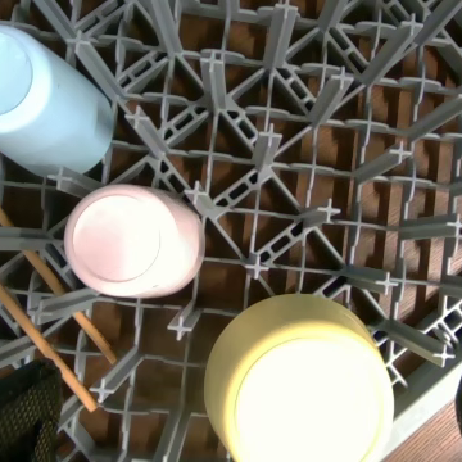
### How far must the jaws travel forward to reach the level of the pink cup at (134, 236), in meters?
around 0.12 meters

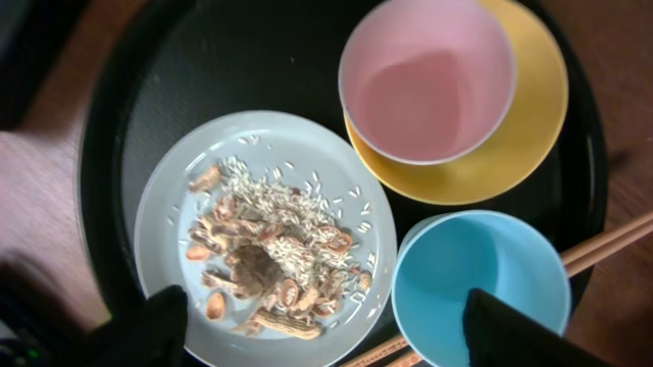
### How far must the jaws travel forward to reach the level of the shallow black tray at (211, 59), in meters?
around 0.20 meters

